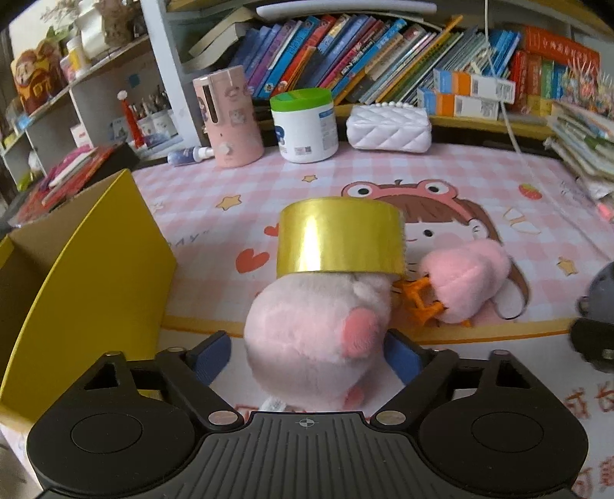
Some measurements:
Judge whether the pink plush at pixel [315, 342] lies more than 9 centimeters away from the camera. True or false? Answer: true
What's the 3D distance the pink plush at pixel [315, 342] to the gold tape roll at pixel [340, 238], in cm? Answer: 5.9
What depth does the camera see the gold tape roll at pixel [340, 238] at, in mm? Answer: 151
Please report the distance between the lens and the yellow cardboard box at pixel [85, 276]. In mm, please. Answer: 140
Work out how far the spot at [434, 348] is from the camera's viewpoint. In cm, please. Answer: 17.7
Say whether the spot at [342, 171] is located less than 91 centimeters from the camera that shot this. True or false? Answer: true
